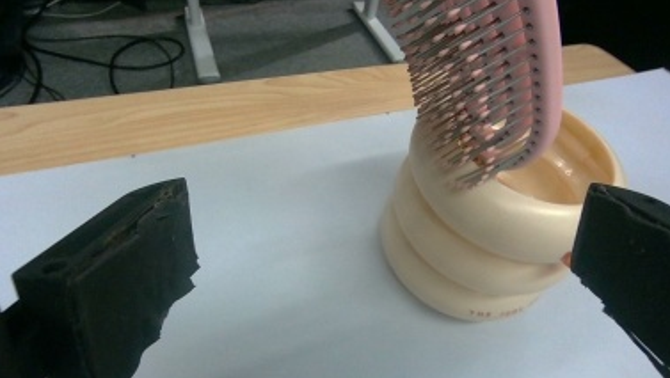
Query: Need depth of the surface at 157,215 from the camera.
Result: 74 millimeters.
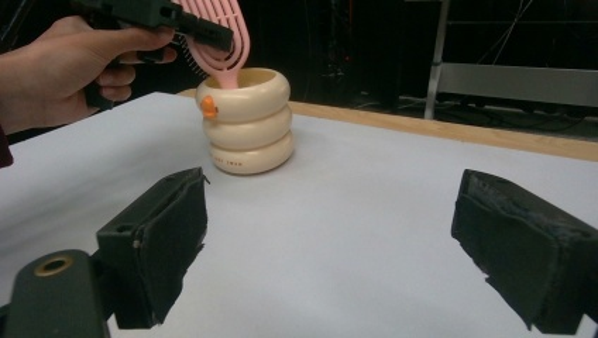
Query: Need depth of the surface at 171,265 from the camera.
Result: 74 millimeters.
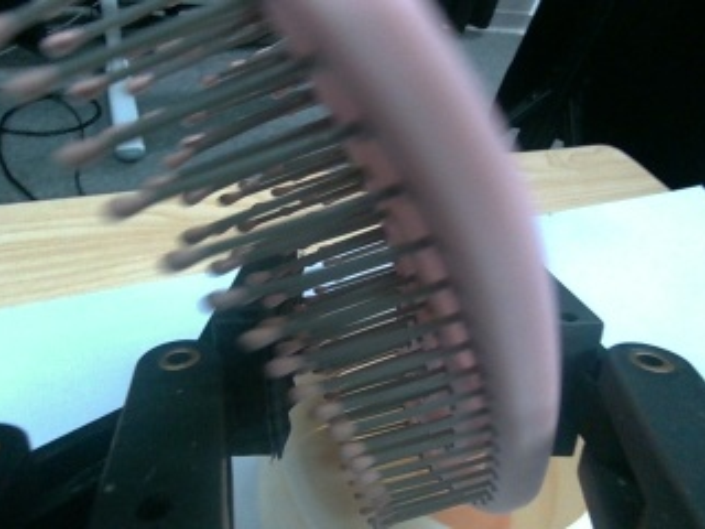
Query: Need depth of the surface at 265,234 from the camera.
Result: 63 millimeters.
